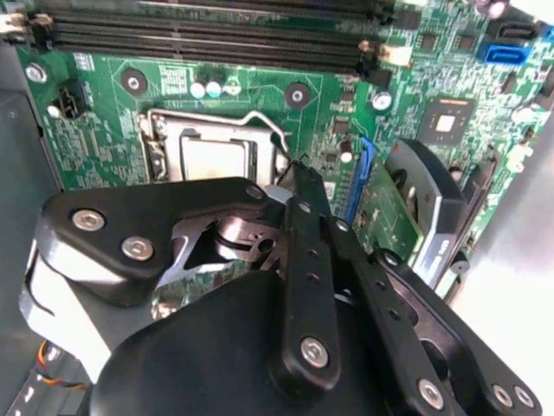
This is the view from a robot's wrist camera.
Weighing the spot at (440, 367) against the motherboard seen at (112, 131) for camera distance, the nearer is the spot at (440, 367).
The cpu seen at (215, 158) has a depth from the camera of 0.173 m.
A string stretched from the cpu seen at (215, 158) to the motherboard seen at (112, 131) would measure 0.055 m.
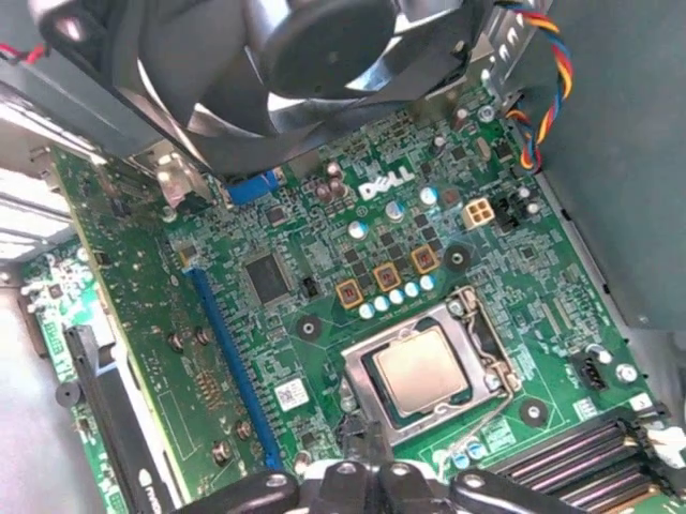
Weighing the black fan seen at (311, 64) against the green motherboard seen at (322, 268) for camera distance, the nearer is the black fan.
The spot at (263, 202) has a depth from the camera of 0.207 m.
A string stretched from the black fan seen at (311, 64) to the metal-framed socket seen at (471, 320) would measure 0.131 m.
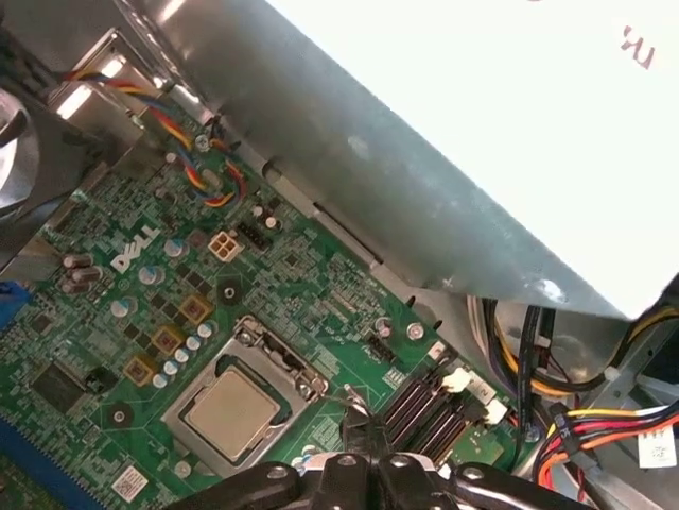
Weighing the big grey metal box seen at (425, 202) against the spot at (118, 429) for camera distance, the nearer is the big grey metal box seen at (425, 202).
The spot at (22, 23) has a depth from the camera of 0.131 m.
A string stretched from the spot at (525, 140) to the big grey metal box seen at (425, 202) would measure 0.025 m.
